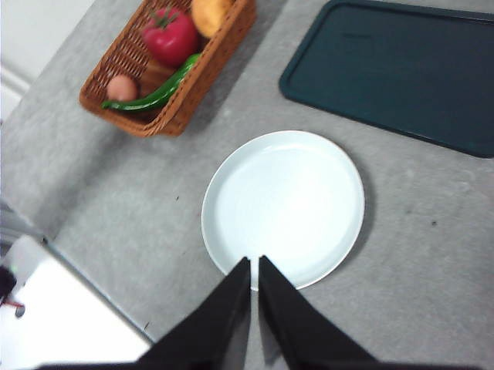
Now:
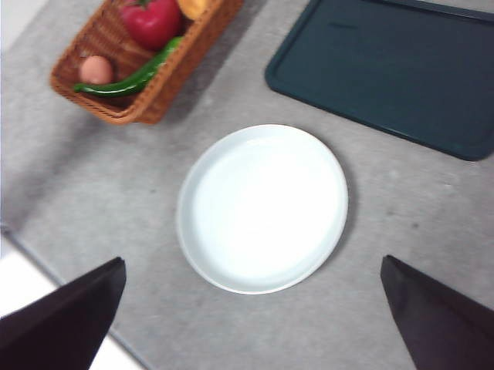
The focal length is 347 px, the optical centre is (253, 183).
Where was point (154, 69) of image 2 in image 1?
[175, 85]
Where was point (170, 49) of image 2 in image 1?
[189, 66]
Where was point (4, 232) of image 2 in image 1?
[41, 240]
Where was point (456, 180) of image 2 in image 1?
[472, 177]
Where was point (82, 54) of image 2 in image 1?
[107, 74]
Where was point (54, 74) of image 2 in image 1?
[83, 93]
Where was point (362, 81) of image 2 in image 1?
[375, 85]
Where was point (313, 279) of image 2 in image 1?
[334, 278]
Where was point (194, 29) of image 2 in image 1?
[210, 46]
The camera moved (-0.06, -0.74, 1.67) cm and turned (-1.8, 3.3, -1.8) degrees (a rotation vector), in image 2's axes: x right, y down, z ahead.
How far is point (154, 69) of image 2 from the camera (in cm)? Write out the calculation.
Match in image 1: (175, 85)
Lens distortion: small
With the camera's turn undone = (175, 85) rotated by (1.8, -3.3, 1.8) degrees = (156, 69)
Parallax in x = 156 - 154 = 2 px, too small to triangulate
Depth by eye ≈ 43.7 cm
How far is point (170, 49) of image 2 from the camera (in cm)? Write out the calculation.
Match in image 1: (189, 66)
Lens distortion: small
With the camera's turn undone = (189, 66) rotated by (1.8, -3.3, 1.8) degrees = (171, 50)
Parallax in x = 171 - 170 = 1 px, too small to triangulate
Depth by eye ≈ 44.2 cm
